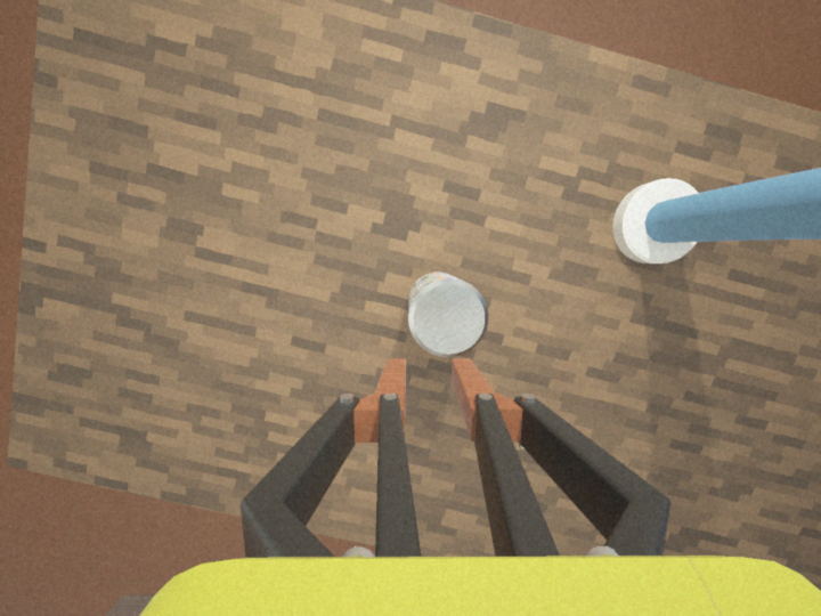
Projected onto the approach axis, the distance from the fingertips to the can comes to 4 in.
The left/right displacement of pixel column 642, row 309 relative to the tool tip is 11 in to the right.
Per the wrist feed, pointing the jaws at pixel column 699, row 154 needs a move up.
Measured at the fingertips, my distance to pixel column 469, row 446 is 12 in.
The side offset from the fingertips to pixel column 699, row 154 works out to 12 in to the right.
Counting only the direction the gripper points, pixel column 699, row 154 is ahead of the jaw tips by 9 in.
